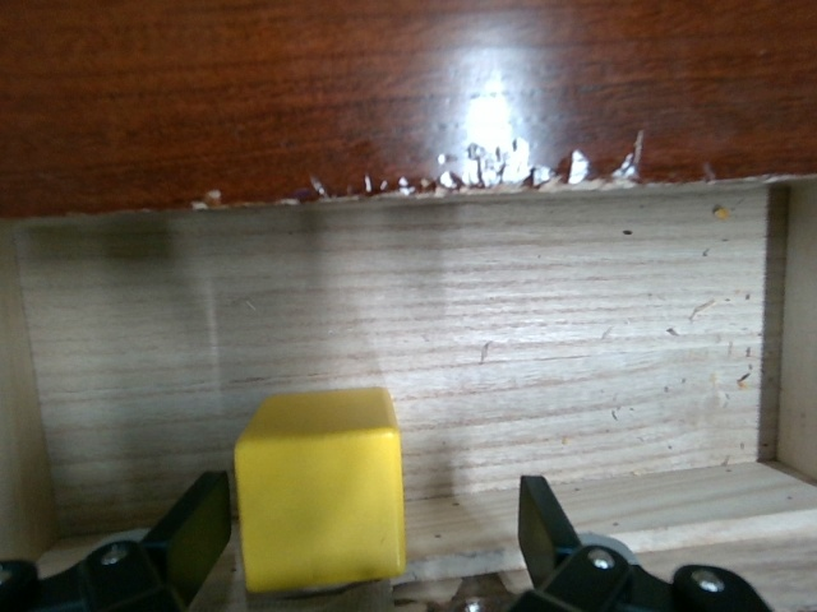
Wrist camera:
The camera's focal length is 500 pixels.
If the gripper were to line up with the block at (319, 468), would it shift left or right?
left
